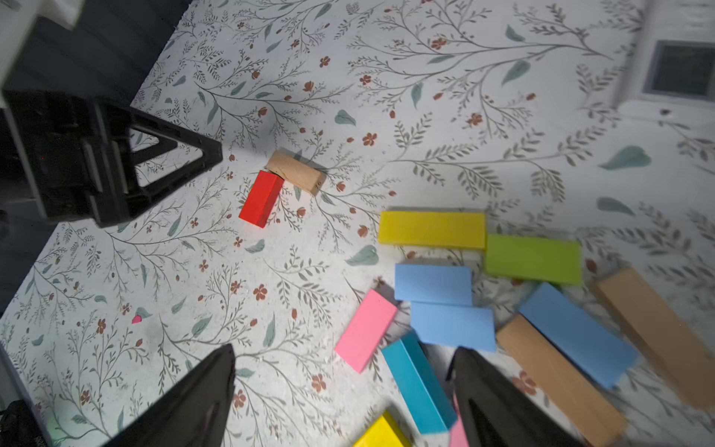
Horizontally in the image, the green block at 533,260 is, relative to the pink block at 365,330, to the right.
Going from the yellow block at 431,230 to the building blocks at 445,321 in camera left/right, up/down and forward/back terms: 0.1 inches to the right, 2.6 inches down and 1.0 inches back.
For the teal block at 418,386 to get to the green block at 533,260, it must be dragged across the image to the right.
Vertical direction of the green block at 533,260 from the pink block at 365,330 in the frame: up
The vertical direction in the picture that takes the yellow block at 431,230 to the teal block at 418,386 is down.
